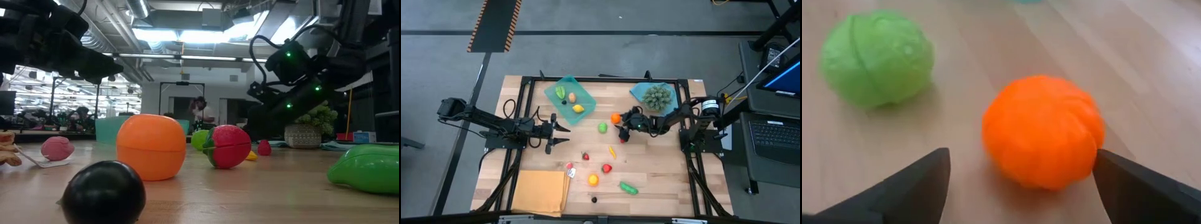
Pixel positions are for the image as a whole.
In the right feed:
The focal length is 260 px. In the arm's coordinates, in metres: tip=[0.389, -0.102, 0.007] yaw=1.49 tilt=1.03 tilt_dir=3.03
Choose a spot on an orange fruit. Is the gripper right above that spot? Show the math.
Orange fruit: at (1043, 131)
Going straight down, the gripper lands at: (1025, 163)
Offset right in the image: about 0.004 m
Offset up in the image: about 0.003 m
Image right, in the arm's axes = (cos(yaw), sin(yaw)) = (cos(1.49), sin(1.49)) = (0.081, 0.997)
Image up, in the arm's axes = (-sin(yaw), cos(yaw)) = (-0.997, 0.081)
Move = offset right * image right + offset up * image up = 0.004 * (0.081, 0.997) + 0.003 * (-0.997, 0.081) = (-0.003, 0.004) m
Target = tip + move = (0.389, -0.102) + (-0.003, 0.004) = (0.386, -0.098) m
Length of the move = sqrt((-0.003)^2 + 0.004^2) = 0.005 m
Lined up (within 0.02 m)? 0.005 < 0.02, so yes
